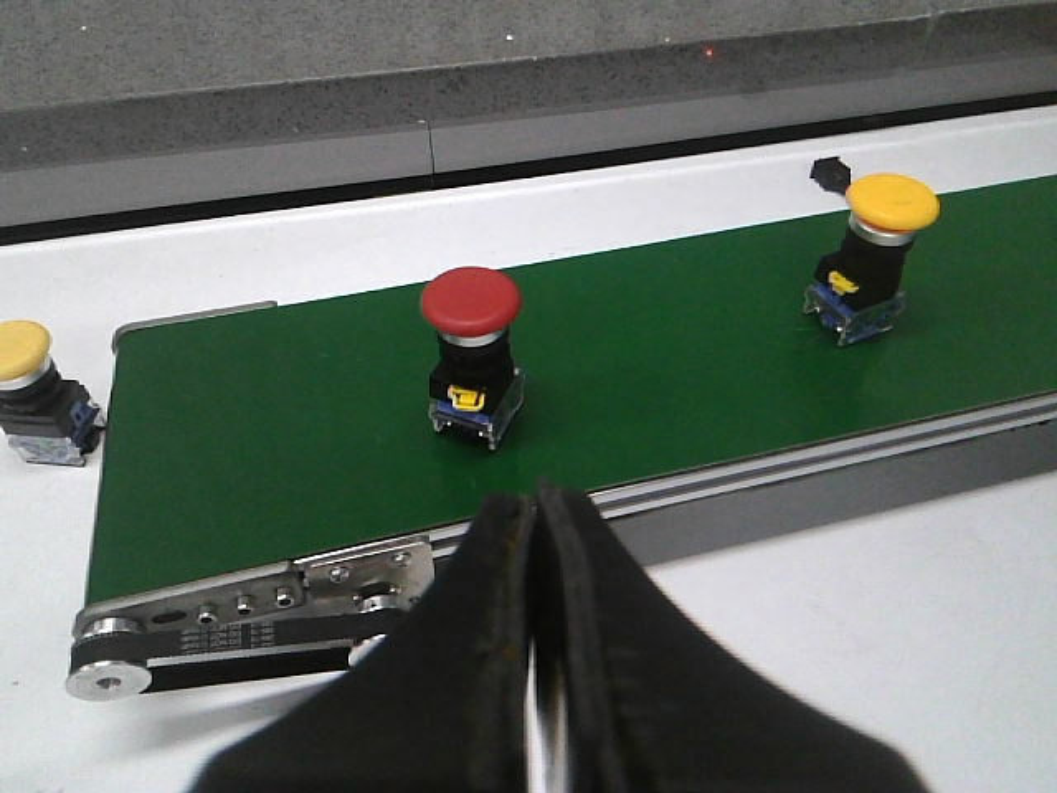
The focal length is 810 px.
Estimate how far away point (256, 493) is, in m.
0.337
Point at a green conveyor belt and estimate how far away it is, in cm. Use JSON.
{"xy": [273, 438], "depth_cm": 35.7}
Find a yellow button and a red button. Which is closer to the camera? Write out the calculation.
Yellow button: at (889, 202), depth ~ 35.2 cm
Red button: at (471, 301), depth ~ 30.5 cm
Depths: 30.5 < 35.2
Closer to the camera: red button
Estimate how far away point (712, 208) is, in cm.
58.9
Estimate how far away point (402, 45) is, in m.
0.556
